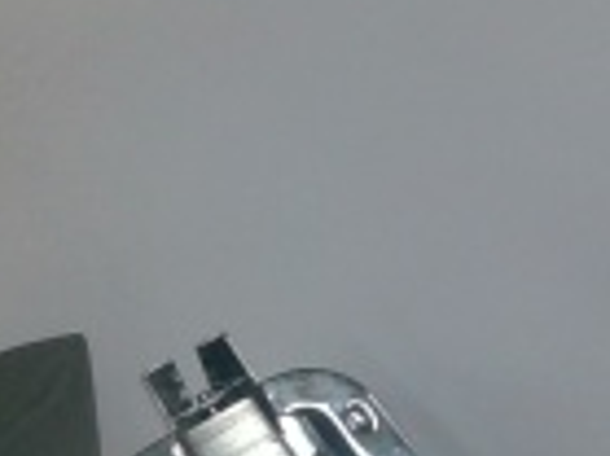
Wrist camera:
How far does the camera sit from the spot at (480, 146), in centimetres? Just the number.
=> 22.9
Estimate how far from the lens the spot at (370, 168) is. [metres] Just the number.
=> 0.229
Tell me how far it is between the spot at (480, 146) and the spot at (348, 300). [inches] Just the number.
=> 2.1
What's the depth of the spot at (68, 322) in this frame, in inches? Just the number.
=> 8.3
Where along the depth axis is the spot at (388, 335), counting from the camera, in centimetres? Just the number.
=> 19.6
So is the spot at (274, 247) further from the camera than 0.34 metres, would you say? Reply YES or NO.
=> NO
